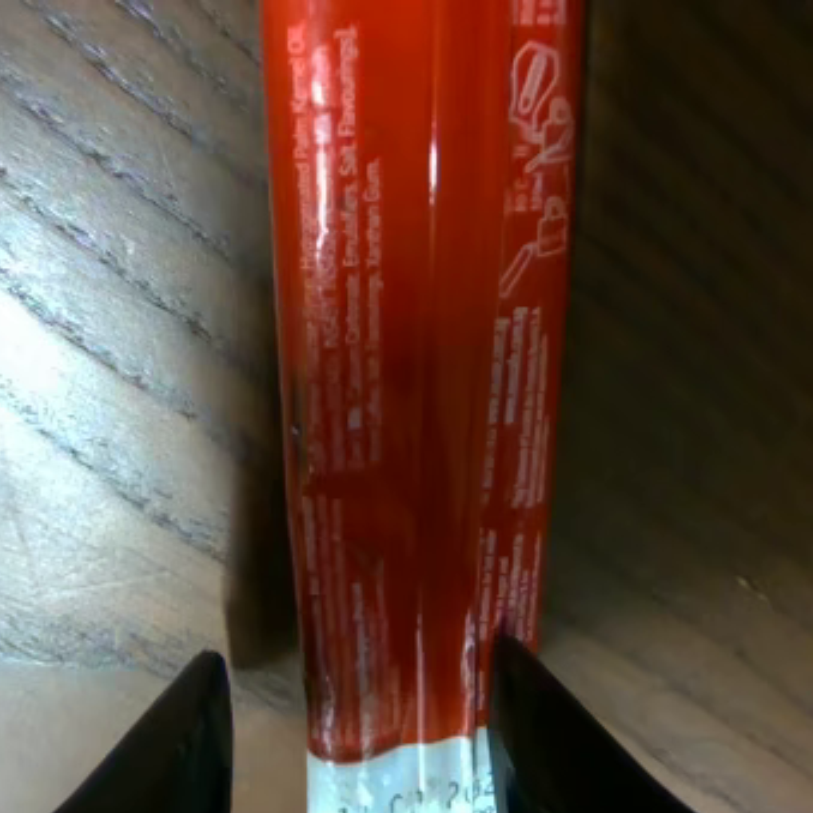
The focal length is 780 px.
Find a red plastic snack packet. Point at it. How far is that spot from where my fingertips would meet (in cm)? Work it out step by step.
Where the fingertips would meet: at (336, 713), depth ≈ 9.5 cm
Red plastic snack packet: at (423, 92), depth ≈ 6.7 cm
Forward = object depth - fingertip depth = 6.7 - 9.5 = -2.8 cm
Right of the fingertips ≈ 0.8 cm
Down from the fingertips ≈ -6.4 cm
Straight-line distance = √(forward² + right² + down²) = √((-2.8)² + 0.8² + (-6.4)²) = 7.0 cm
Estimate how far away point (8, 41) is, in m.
0.071
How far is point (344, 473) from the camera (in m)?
0.079
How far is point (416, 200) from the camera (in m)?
0.070
